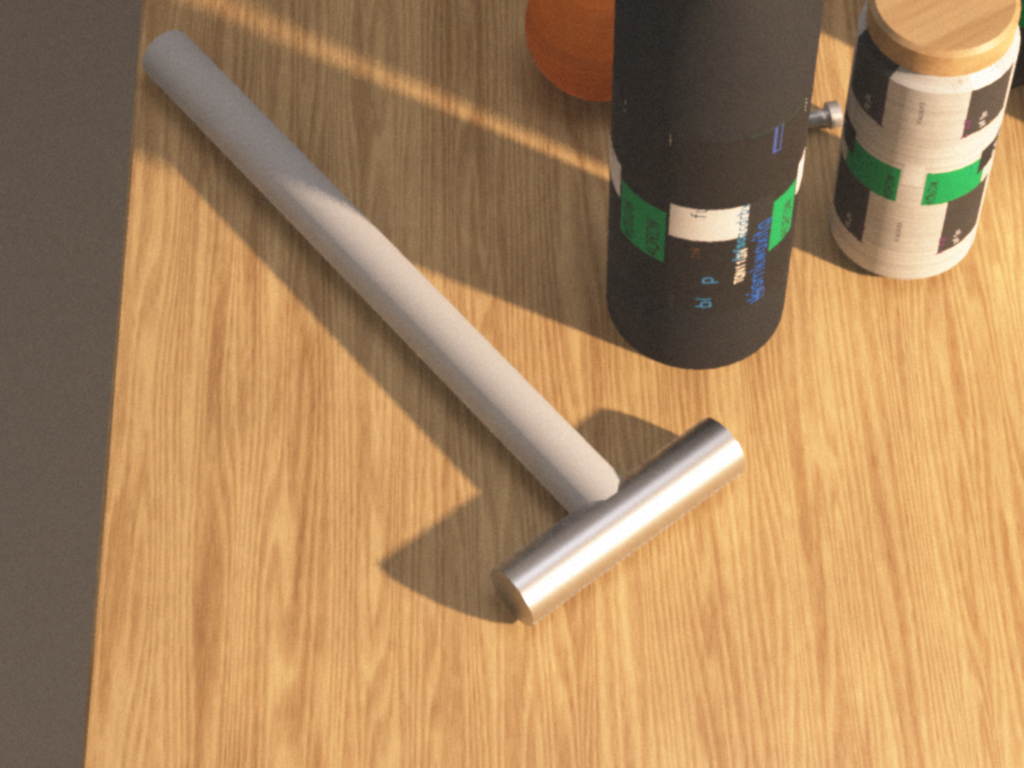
Query: Which one is less deep in the scene, the spot at pixel (41, 16) or the spot at pixel (395, 658)?
Result: The spot at pixel (395, 658).
Query: What's the camera depth reading for the spot at pixel (675, 108)?
Result: ~0.898 meters.
Query: What's the depth of the spot at pixel (999, 478) in this frame?
Result: ~1.002 meters.
Query: depth of the hammer at (461, 357)
Result: ~1.009 meters.
Query: How far is the spot at pixel (859, 668) from where the picture was taken?
Result: ~0.955 meters.
Query: Tell me the distance between the camera and the spot at pixel (393, 323).
Result: ~1.030 meters.
Query: Say whether the spot at pixel (598, 9) is located less than 0.49 meters from the camera that shot this.
Result: No.
